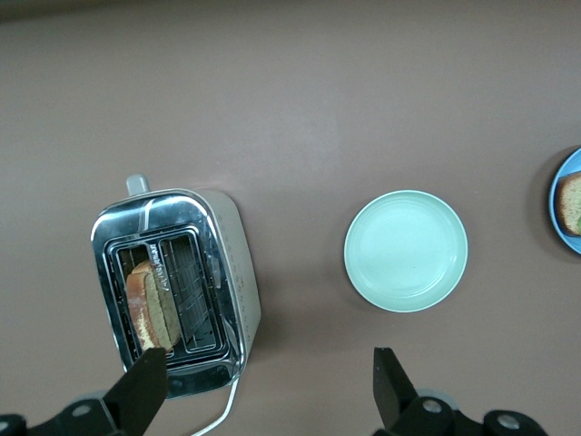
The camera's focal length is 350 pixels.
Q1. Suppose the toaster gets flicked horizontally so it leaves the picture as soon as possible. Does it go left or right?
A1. left

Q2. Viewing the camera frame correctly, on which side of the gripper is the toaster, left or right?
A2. left

